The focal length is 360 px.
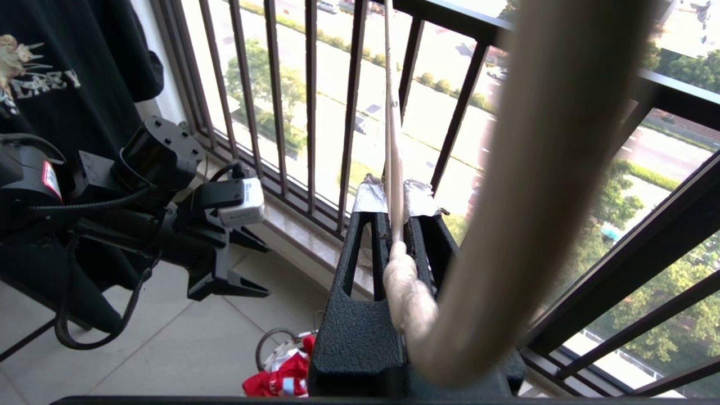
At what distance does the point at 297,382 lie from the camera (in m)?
0.813

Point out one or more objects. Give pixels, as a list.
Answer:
- hanger wire [393,129]

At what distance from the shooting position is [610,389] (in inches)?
36.06

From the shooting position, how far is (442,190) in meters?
0.869
